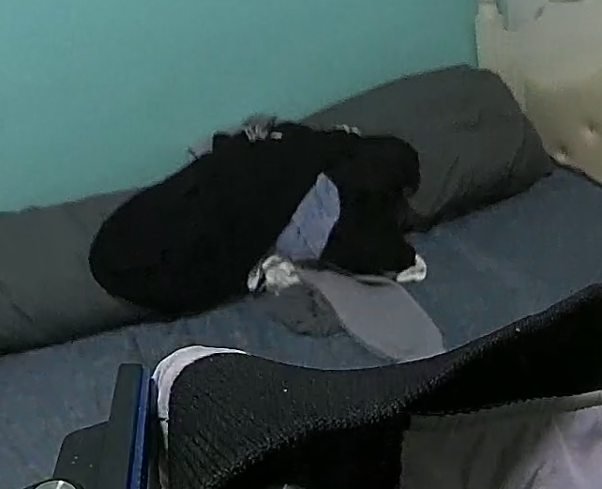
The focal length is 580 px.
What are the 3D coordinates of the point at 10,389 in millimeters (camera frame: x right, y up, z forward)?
(-531, -280, 955)

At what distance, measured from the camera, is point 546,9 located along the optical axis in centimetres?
130.2

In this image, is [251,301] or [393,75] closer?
[251,301]

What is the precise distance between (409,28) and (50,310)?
3.709 feet

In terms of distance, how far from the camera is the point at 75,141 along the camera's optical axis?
1.18m

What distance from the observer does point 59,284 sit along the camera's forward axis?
3.366 feet

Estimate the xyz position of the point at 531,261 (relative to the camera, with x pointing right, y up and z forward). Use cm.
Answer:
(50.3, -3.9, 117.8)

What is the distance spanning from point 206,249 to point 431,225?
539mm

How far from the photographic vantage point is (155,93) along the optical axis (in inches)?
48.27

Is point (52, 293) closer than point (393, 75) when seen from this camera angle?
Yes

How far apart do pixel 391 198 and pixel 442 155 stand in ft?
0.62

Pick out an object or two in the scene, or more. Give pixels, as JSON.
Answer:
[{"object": "black waistband", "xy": [348, 387]}]

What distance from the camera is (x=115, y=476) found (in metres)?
0.08

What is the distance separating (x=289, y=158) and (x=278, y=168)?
37mm

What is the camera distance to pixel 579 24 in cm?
121.9

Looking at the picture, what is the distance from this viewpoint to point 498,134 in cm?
131.7

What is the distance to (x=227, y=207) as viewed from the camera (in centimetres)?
109.0
